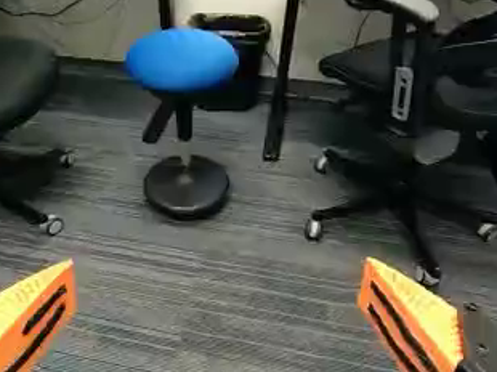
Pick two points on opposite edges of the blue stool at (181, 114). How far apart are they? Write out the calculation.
Physical size: about 61.2 cm
Endpoints: (181, 28), (181, 218)
Apparent size = 218 - 28 = 190 px
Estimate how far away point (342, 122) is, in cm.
184.9
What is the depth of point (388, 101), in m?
0.98
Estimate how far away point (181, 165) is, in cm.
145.9
